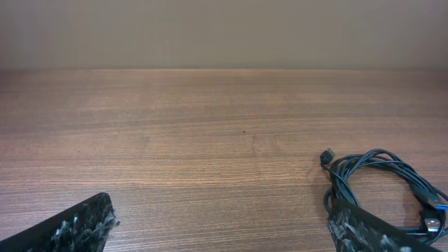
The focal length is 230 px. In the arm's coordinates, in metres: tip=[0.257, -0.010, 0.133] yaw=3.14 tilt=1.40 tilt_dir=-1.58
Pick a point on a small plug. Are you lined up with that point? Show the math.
Small plug: at (327, 155)
Going straight down, the gripper lands: below the picture
Offset right in the picture ≈ 0.151 m
Offset up in the picture ≈ 0.183 m
Picture right, in the arm's axes = (cos(yaw), sin(yaw)) = (cos(3.14), sin(3.14)) = (-1.000, 0.002)
Picture up, in the arm's axes = (-sin(yaw), cos(yaw)) = (-0.002, -1.000)
Move = offset right × picture right + offset up × picture up = 0.151 × (-1.000, 0.002) + 0.183 × (-0.002, -1.000) = (-0.151, -0.183) m
Goal = tip + move = (0.257, -0.010) + (-0.151, -0.183) = (0.106, -0.193) m
Distance to move = √((-0.151)² + (-0.183)²) = 0.237 m
Lined up (within 0.02 m)? 0.237 ≥ 0.02, so no
